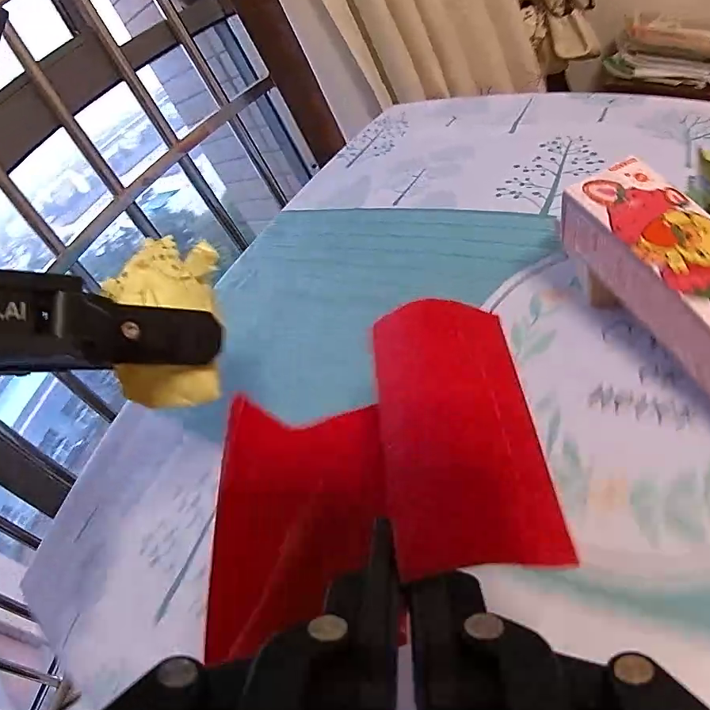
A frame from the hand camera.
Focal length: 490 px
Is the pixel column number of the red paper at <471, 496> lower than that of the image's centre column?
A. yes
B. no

B

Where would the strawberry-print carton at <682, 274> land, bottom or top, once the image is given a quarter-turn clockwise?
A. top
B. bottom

B

